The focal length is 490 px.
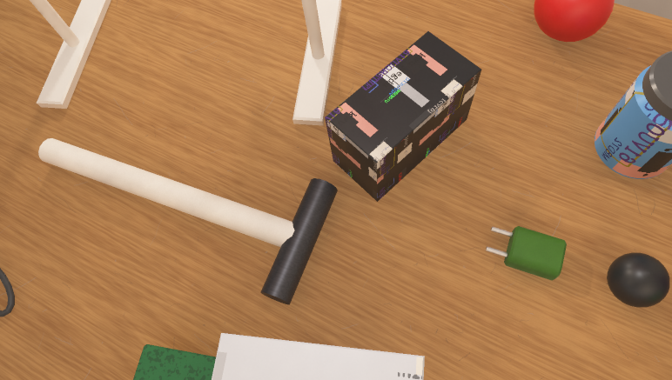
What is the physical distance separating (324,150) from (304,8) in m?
0.133

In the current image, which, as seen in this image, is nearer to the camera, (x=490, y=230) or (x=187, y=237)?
(x=490, y=230)

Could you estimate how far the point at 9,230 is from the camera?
0.474 metres

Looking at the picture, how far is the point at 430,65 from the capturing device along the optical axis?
41.3 cm

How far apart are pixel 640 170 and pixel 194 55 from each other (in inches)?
18.01

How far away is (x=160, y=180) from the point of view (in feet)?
1.492

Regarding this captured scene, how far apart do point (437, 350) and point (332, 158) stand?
199mm

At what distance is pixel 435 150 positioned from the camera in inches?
18.52

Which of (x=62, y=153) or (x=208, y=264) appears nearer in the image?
(x=208, y=264)

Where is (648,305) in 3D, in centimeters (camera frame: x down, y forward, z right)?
(8.9, 37.4, 24.0)

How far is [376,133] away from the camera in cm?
39.1

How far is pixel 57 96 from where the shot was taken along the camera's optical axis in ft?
1.705

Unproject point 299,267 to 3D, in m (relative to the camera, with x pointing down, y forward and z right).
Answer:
(0.065, 0.413, -0.031)

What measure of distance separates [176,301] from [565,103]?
412mm

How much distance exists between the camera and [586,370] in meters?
0.382

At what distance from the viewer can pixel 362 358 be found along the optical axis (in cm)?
23.3

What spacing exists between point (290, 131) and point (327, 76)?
7.0 cm

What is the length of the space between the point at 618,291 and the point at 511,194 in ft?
0.383

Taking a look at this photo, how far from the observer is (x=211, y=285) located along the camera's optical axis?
0.435 metres

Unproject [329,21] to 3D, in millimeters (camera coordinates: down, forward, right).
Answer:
(-184, 531, -7)
